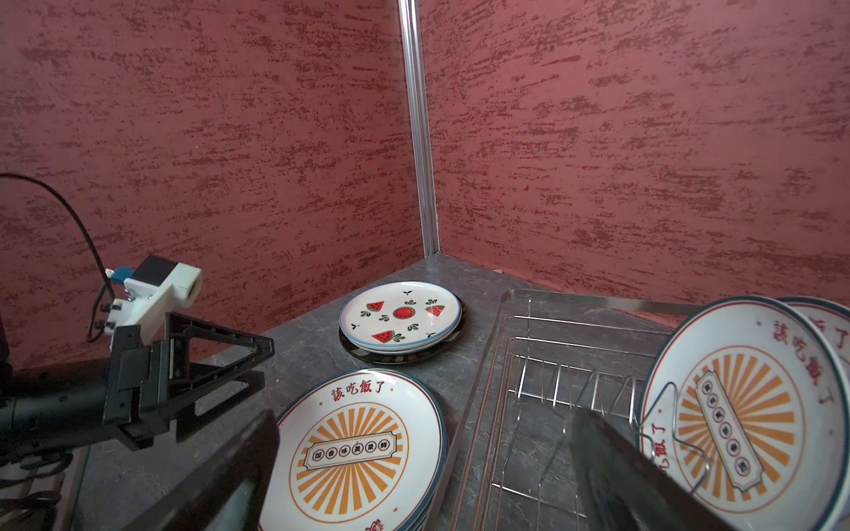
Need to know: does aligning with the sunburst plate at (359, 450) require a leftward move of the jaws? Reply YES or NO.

YES.

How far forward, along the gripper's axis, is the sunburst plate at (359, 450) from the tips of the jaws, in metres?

0.140 metres.

